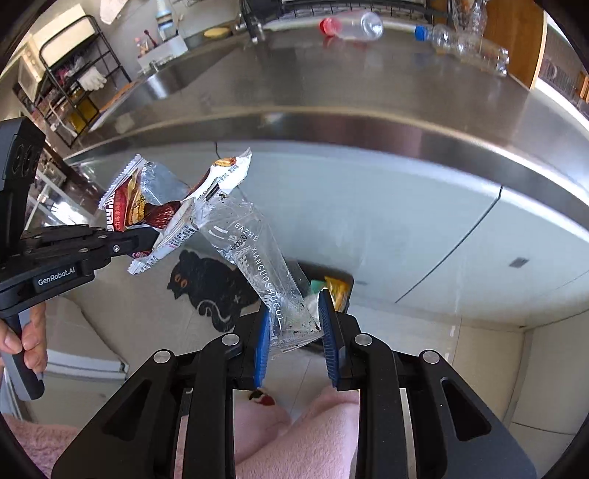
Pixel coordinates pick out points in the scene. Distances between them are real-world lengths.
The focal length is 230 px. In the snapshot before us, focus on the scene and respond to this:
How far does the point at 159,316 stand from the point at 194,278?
30.5 cm

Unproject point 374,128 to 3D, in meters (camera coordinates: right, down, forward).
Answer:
(0.065, -0.090, 0.157)

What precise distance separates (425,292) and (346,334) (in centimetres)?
57.7

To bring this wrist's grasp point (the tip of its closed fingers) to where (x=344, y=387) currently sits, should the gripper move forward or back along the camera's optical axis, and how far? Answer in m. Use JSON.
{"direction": "back", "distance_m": 0.066}

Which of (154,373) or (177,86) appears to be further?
(177,86)

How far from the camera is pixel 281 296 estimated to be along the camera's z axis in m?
0.116

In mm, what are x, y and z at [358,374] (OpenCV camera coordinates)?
(21, 43, 62)

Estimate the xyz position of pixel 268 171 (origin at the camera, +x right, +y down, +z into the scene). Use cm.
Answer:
(-3.4, -9.4, 29.2)

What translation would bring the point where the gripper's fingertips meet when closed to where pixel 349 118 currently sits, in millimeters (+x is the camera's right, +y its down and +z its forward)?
(43, -135, 29)

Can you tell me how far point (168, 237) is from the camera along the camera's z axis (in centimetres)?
14.9

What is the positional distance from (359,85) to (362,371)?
225mm

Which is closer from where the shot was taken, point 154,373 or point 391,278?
point 154,373

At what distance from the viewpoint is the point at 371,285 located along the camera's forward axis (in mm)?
625

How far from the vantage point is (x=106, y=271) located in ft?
4.048

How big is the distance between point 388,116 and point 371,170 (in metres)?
0.080

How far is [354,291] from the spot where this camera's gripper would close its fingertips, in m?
0.669

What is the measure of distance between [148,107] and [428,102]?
1.398ft

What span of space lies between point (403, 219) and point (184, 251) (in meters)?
1.132

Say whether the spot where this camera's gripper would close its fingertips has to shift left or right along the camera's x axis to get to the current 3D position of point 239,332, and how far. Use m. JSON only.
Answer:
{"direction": "left", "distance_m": 0.023}

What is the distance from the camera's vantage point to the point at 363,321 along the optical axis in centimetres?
81.6

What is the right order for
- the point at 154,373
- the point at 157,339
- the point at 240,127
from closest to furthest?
the point at 154,373, the point at 240,127, the point at 157,339

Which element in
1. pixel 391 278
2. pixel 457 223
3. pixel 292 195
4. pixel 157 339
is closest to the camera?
pixel 457 223

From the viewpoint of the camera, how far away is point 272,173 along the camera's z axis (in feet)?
0.961

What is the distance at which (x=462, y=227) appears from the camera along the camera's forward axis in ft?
0.813

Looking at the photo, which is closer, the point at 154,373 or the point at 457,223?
the point at 154,373

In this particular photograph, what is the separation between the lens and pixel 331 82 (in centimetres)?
18.4

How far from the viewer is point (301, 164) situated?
0.841 feet
